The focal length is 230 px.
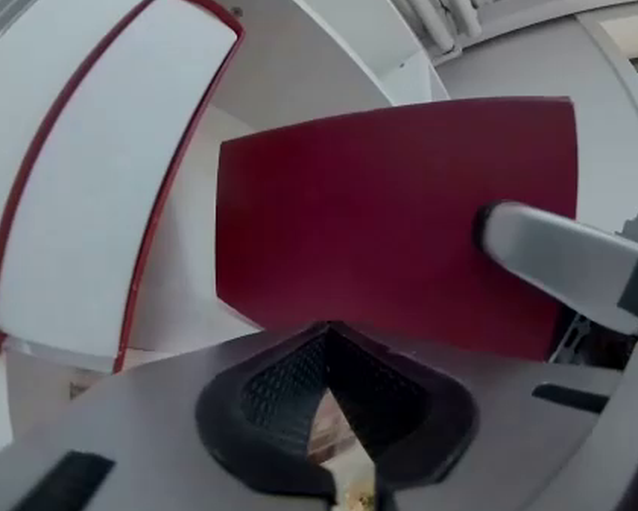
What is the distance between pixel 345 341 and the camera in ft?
0.326

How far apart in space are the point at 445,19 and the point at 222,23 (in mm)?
1524

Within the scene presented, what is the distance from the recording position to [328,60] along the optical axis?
0.207 meters

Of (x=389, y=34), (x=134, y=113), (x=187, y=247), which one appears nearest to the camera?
(x=134, y=113)

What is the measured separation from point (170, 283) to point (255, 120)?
0.974 ft

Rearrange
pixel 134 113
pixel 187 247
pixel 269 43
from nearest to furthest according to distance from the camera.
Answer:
pixel 134 113
pixel 269 43
pixel 187 247

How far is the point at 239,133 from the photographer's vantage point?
0.350 meters

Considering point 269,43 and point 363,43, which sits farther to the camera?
point 363,43

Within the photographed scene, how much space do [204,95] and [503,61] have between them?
4.876 ft

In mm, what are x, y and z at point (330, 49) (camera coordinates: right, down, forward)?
(12, -228, 192)

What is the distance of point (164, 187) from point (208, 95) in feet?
0.152

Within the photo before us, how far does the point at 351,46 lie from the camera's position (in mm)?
411

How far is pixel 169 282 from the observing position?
30.4 cm

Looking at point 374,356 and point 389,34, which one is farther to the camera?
point 389,34

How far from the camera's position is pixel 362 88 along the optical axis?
0.244 m

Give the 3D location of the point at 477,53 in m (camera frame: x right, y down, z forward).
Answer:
(0.910, -1.084, 0.810)

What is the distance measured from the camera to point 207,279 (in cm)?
34.1

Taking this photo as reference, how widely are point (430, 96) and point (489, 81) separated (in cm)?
90.1

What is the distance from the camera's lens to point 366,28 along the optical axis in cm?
35.6

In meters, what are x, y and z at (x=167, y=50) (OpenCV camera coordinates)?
(-0.066, -0.082, 0.062)

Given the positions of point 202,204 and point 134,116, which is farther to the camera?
point 202,204

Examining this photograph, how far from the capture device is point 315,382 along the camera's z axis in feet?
0.345

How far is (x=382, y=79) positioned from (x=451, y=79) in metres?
0.903
